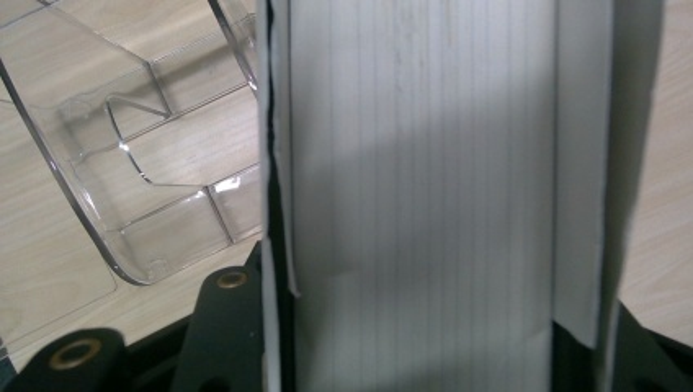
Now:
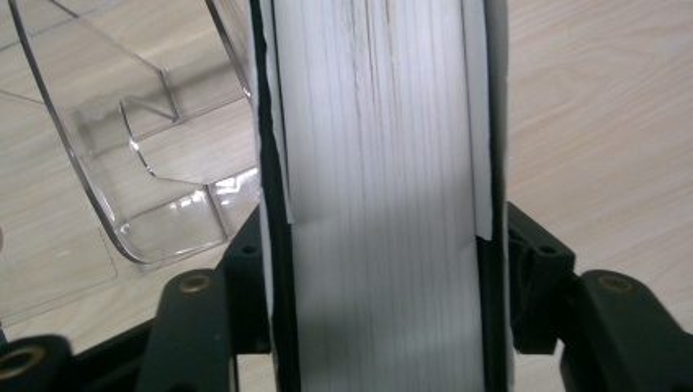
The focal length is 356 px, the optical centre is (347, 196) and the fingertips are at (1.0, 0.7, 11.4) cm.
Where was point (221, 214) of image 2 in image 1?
[224, 217]
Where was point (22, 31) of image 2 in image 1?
out of view
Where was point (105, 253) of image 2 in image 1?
[101, 265]
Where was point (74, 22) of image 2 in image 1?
[45, 10]
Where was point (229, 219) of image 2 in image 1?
[233, 221]
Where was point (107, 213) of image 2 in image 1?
[95, 224]
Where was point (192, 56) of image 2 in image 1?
[183, 44]
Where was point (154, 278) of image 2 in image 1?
[157, 288]
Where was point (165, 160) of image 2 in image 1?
[160, 163]
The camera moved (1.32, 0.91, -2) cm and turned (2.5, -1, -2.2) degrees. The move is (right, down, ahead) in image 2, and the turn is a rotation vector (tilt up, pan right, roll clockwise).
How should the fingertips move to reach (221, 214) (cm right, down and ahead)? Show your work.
Same point in image 1: (224, 217)
Lens distortion: small
With the camera's turn undone = (224, 217) rotated by (-2.5, 1, 2.2) degrees = (230, 228)
Parallax in y = 228 - 214 = 14 px
Pixels from centre = 228 - 196 = 32 px
Depth = (focal length * move down - pixels from centre * move ahead) / parallax = (356 * 0.91 - 32 * (-2)) / 14 = (323.96 - (-64)) / 14 = 387.96 / 14 = 27.7 cm
Right of the camera = (x - centre x) * depth / focal length = (221 - 347) * 27.7 / 356 = -9.8 cm
Down from the camera = (y - centre y) * depth / focal length = (214 - 196) * 27.7 / 356 = 1.4 cm
Offset = (right, down, depth) - fingertips = (-9.8, 1.4, 27.7) - (1.0, 0.7, 11.4) = (-10.8, 0.7, 16.3) cm
Between the fingers? no
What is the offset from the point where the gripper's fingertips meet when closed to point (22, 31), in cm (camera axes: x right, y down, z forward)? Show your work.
Same point in image 1: out of view, so can't triangulate
Estimated depth: about 15.6 cm
Right of the camera = (x - centre x) * depth / focal length = (22 - 347) * 15.6 / 356 = -14.2 cm
Down from the camera = (y - centre y) * depth / focal length = (31 - 196) * 15.6 / 356 = -7.2 cm
Offset = (right, down, depth) - fingertips = (-14.2, -7.2, 15.6) - (1.0, 0.7, 11.4) = (-15.2, -7.9, 4.2) cm
Between the fingers? no
